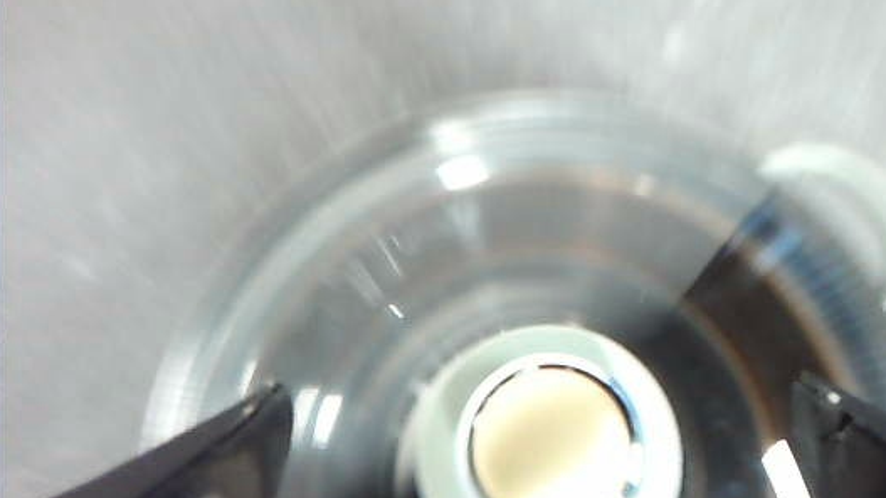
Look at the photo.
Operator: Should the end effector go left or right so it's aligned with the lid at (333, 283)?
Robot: left
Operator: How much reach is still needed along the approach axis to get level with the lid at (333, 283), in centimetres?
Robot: 13.1 centimetres
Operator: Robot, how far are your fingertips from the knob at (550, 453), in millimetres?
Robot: 58 millimetres
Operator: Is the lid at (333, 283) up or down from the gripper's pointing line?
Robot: down
